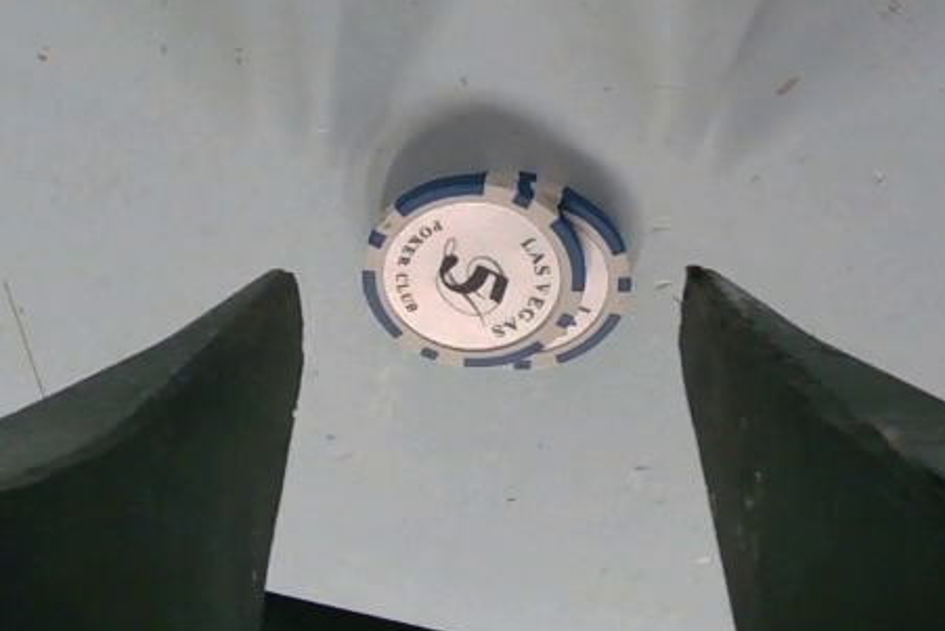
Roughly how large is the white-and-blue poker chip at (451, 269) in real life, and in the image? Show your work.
Physical size ≈ 3.9 cm
Endpoints: (363, 269), (585, 269)
Size in the image = 585 - 363 = 222 px
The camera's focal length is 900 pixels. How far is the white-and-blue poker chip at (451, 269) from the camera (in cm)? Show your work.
Distance from the camera = focal length · physical size / size in the image = 900 · 3.9 / 222 = 15.8 cm
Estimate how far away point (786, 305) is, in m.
0.17
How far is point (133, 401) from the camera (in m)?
0.09
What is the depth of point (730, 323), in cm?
12.0
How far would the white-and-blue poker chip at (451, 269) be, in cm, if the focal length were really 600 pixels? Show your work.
Distance from the camera = focal length · physical size / size in the image = 600 · 3.9 / 222 = 10.5 cm
